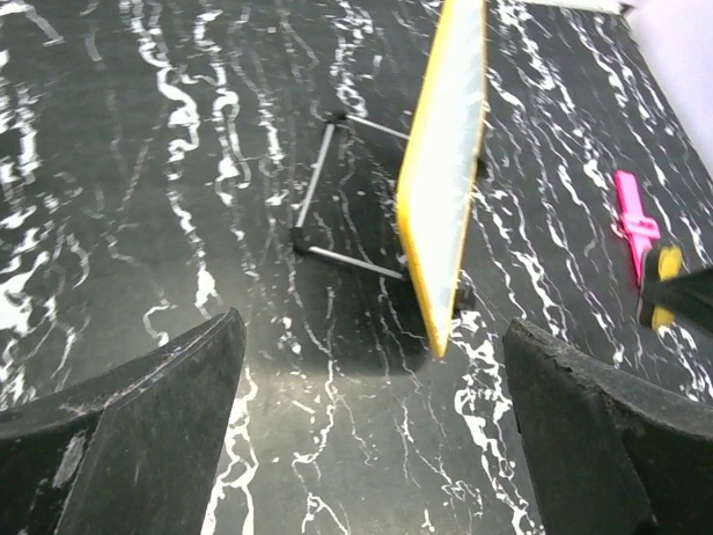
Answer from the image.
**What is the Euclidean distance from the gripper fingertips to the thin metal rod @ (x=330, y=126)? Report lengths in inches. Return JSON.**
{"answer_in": 14.5}

